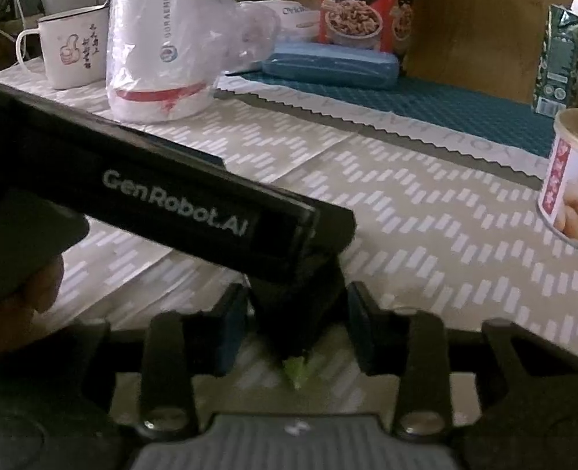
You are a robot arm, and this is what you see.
Q: depth of pixel [320, 48]
I need it in mm.
A: ~404mm.
Q: Depth estimate for pixel [383, 243], please. I need it in mm.
A: ~195mm.
Q: the depth at pixel [308, 15], in mm?
A: ~458mm.
